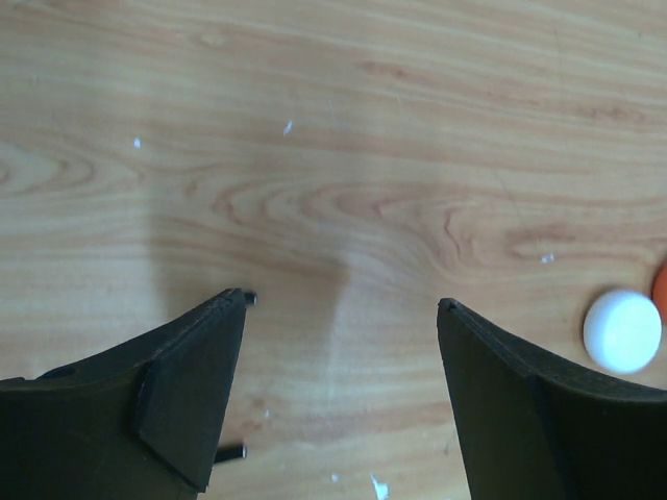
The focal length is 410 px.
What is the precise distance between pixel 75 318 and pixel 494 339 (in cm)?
16.1

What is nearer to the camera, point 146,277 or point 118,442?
point 118,442

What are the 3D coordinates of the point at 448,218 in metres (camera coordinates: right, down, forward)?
(0.057, -0.019, 0.215)

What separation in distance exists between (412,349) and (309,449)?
0.07 meters

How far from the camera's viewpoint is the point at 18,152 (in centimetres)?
15.6

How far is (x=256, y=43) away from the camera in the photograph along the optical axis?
0.590 feet

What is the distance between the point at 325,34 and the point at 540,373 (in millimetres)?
173

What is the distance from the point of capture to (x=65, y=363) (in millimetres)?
166

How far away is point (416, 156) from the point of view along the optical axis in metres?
0.21

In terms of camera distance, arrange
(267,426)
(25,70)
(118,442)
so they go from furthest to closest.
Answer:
1. (267,426)
2. (25,70)
3. (118,442)

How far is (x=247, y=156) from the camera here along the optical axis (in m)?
0.18

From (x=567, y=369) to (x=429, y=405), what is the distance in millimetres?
149

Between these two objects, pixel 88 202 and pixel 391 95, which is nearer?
pixel 88 202

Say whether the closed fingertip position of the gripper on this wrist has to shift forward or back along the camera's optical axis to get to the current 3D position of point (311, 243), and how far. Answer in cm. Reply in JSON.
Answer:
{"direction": "forward", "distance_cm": 4.4}

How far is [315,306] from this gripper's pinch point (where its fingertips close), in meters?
0.05

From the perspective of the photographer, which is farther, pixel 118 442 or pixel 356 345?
pixel 356 345

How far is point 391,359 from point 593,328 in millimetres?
125

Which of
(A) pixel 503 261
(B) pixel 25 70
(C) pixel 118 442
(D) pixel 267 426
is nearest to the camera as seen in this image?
(C) pixel 118 442

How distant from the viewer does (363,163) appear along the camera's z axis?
7.81 inches

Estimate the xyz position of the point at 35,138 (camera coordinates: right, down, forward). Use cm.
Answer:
(-11.9, -4.5, 15.7)

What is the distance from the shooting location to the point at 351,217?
7.82 inches

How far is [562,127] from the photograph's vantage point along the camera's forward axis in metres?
0.23

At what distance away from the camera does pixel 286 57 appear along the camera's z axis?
0.18 metres

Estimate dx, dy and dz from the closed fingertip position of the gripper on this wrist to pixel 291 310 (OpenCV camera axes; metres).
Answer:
(-0.022, 0.009, 0.043)

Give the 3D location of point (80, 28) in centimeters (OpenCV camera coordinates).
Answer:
(-10.3, -8.9, 15.9)

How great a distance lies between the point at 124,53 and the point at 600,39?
0.26 m

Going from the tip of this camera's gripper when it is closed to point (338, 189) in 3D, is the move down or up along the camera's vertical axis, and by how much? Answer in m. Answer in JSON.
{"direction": "up", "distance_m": 0.049}
